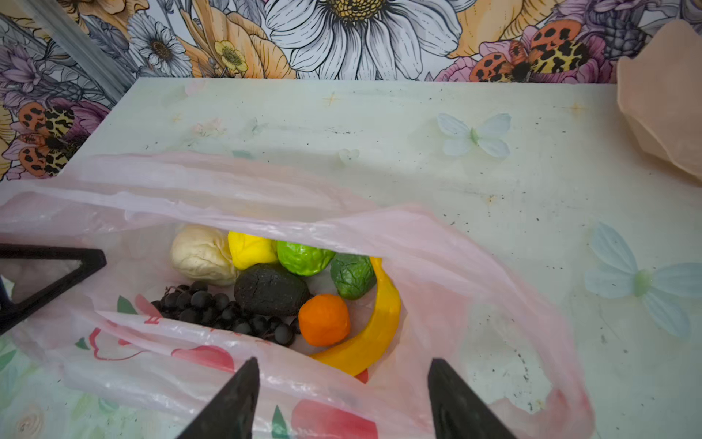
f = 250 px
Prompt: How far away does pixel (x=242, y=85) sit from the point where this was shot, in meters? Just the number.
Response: 0.519

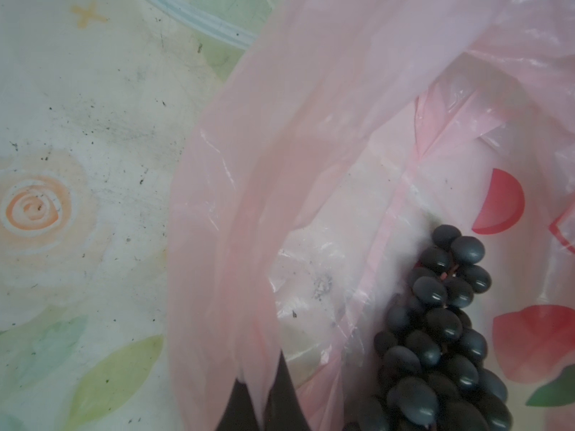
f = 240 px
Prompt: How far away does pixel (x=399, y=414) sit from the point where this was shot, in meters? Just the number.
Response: 0.133

